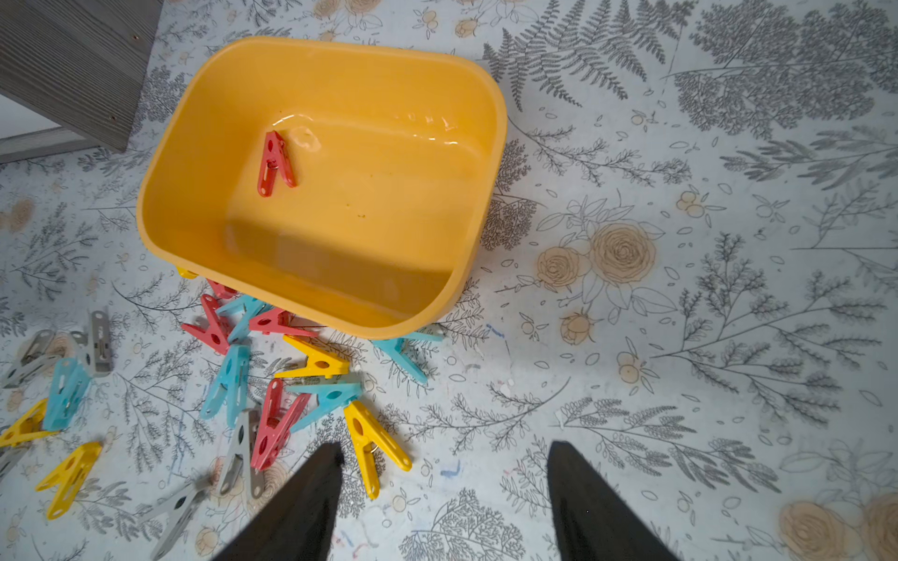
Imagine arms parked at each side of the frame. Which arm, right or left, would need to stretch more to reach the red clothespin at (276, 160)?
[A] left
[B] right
[B] right
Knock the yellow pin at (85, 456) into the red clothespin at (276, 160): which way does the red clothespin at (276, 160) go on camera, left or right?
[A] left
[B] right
[B] right
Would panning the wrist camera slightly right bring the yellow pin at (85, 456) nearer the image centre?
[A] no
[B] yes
[A] no
